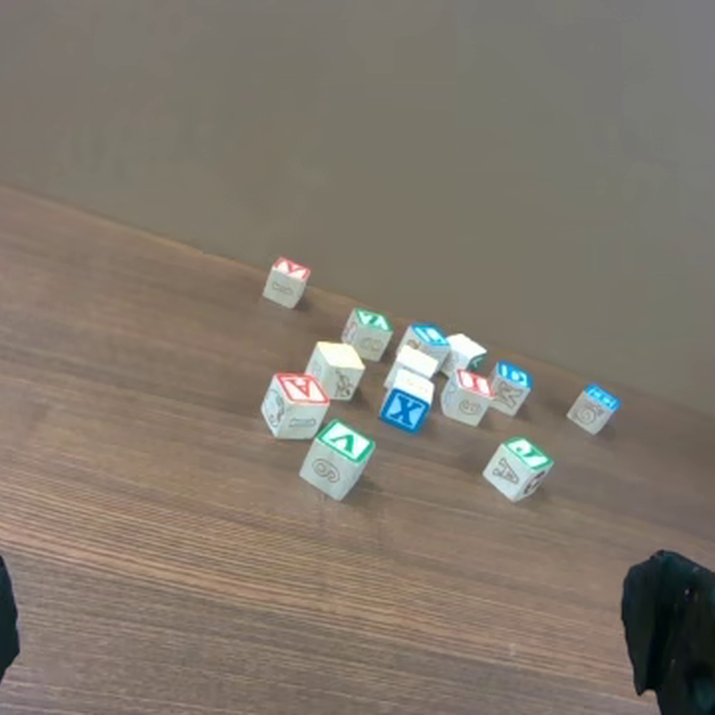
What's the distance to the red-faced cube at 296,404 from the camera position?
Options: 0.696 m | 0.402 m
0.402 m

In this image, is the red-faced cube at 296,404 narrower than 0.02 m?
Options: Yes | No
No

